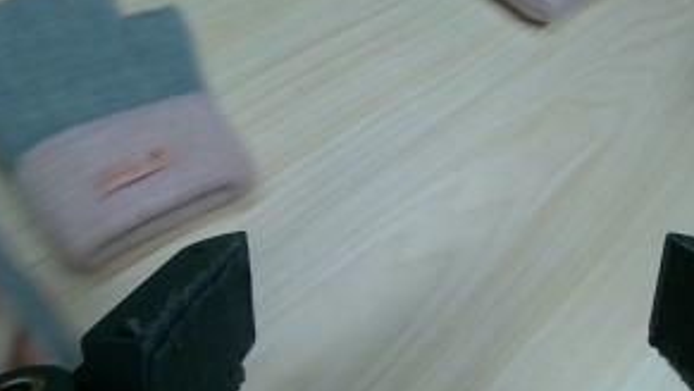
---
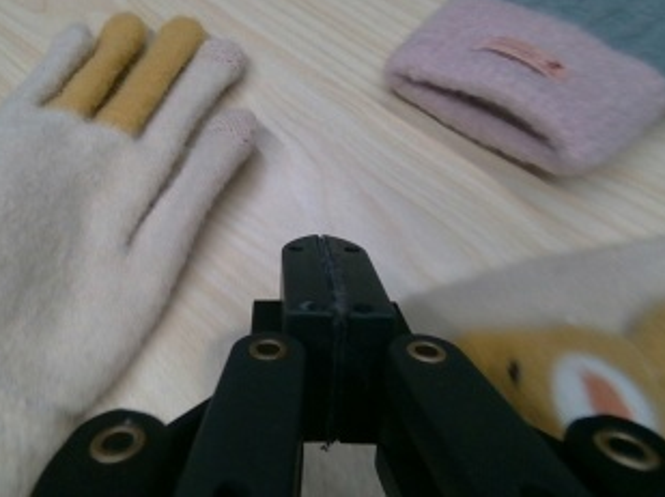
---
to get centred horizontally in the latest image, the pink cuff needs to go left.
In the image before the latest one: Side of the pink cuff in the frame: left.
